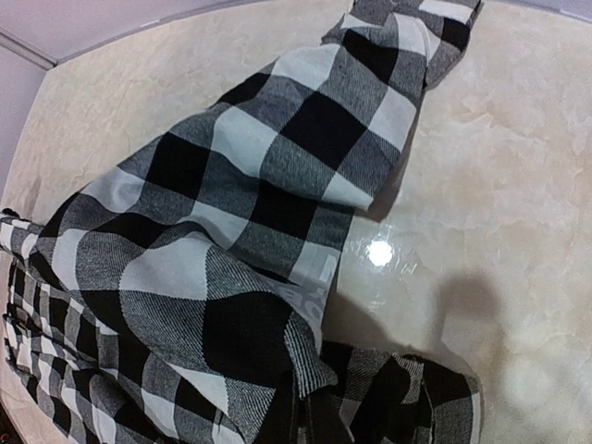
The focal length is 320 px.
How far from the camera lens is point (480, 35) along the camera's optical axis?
0.181 metres

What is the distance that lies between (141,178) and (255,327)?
124mm

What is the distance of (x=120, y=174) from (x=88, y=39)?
47.6 centimetres

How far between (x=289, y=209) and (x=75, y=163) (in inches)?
12.73

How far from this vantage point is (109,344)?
240 millimetres

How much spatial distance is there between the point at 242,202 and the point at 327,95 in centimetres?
8.1

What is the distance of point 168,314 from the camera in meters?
0.112

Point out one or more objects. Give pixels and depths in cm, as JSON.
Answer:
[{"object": "checked shirt", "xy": [231, 240], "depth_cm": 18.3}]

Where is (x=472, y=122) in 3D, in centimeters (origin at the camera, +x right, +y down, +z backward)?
(11.2, -6.3, -17.5)

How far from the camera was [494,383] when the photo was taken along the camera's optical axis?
0.142 metres

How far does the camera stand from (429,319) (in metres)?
0.165

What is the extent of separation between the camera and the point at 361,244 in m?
0.189

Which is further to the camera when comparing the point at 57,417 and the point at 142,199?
the point at 57,417

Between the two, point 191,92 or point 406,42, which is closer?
point 406,42

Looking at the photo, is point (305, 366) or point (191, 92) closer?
point (305, 366)

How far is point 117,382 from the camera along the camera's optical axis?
0.233m

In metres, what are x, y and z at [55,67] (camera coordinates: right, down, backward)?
(-0.503, -0.318, -0.469)

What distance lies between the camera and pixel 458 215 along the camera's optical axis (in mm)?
170
